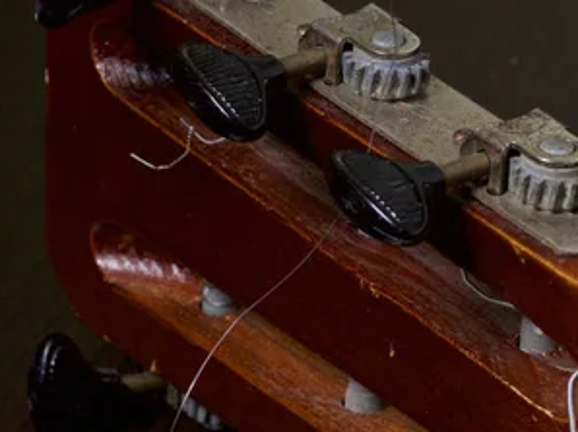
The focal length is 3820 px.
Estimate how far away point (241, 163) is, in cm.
70.9
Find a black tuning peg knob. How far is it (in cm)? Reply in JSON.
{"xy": [237, 86], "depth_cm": 66.7}
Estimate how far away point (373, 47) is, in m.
0.683
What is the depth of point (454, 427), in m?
0.685
